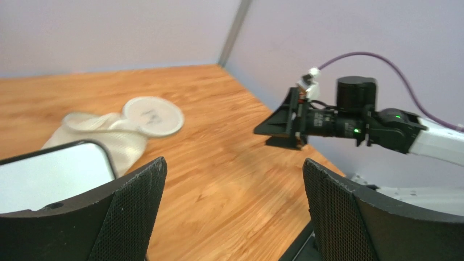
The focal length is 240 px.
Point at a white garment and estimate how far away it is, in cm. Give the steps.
Pixel: (123, 142)
Edge pixels: (62, 123), (142, 154)
Size in the image = sqrt((142 - 62)**2 + (154 - 123)**2) = 86 px
Actual size ~ 16.4 cm
Distance = focal length * actual size / size in the image = 240 * 16.4 / 86 = 45.8 cm
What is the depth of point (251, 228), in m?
0.513
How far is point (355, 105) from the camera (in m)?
0.426
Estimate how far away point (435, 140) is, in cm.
39.2
